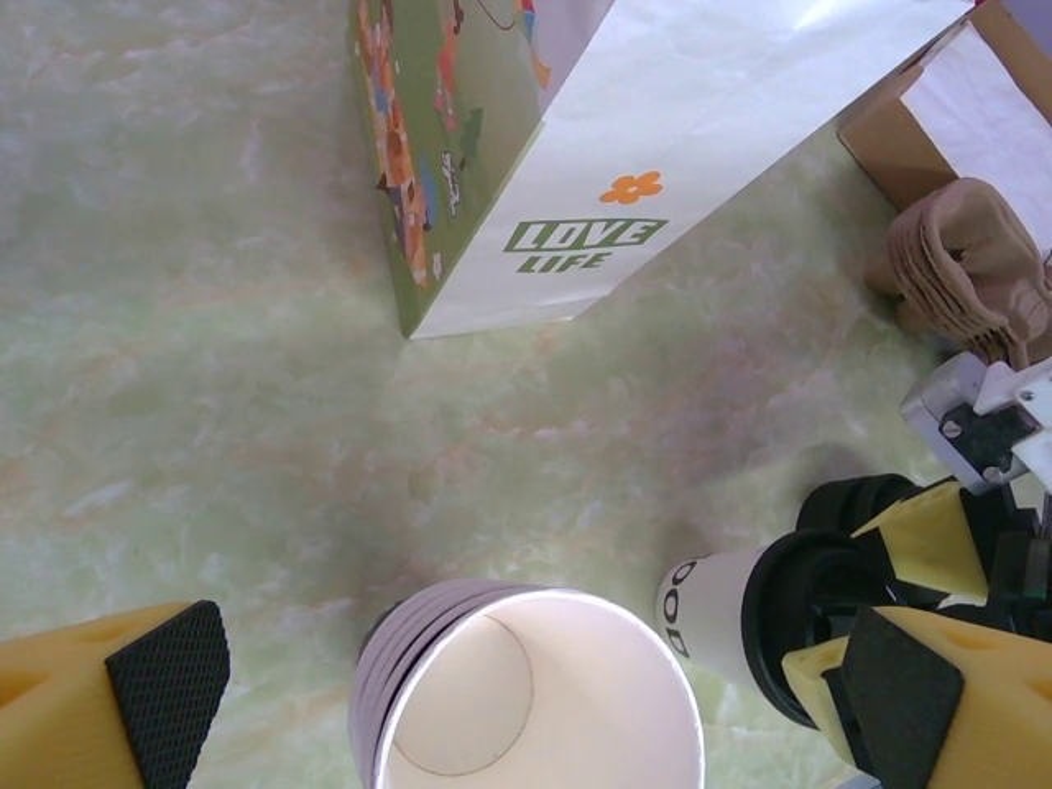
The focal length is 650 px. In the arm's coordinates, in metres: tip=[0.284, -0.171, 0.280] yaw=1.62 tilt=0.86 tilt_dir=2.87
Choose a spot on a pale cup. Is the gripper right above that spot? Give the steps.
Pale cup: pixel (710, 605)
Spot straight below the gripper: (357, 588)
Offset right in the image ≈ 0.172 m
Offset up in the image ≈ -0.005 m
Image right, in the arm's axes = (cos(yaw), sin(yaw)) = (cos(1.62), sin(1.62)) = (-0.049, 0.999)
Image up, in the arm's axes = (-sin(yaw), cos(yaw)) = (-0.999, -0.049)
Move = offset right · image right + offset up · image up = 0.172 · (-0.049, 0.999) + (-0.005) · (-0.999, -0.049) = (-0.003, 0.172) m
Target = tip + move = (0.284, -0.171) + (-0.003, 0.172) = (0.281, 0.001) m
Length of the move = √((-0.003)² + 0.172²) = 0.172 m
Lined up (within 0.02 m)? 0.172 ≥ 0.02, so no
